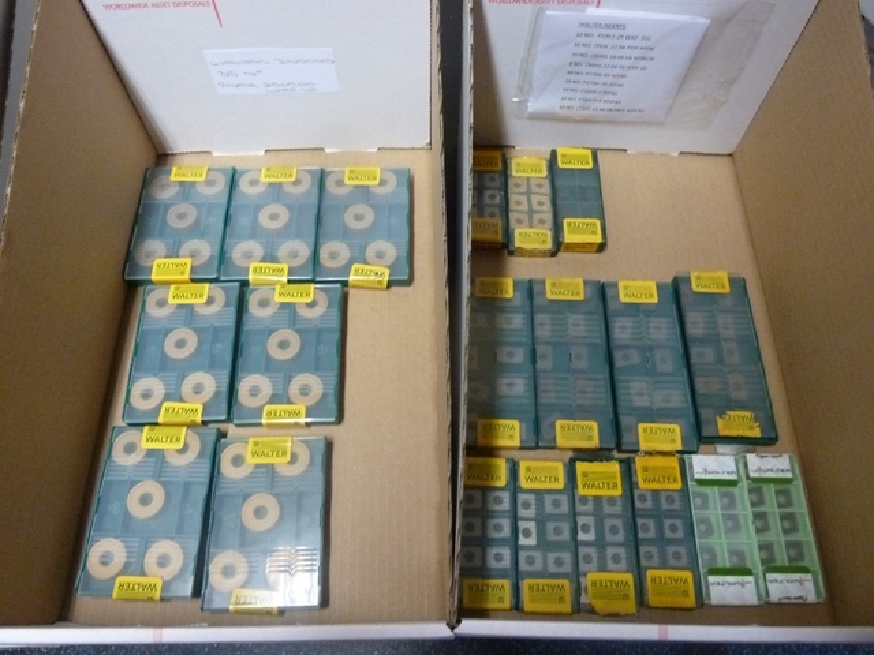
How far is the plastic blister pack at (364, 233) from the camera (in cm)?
52.8
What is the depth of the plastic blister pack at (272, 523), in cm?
43.0
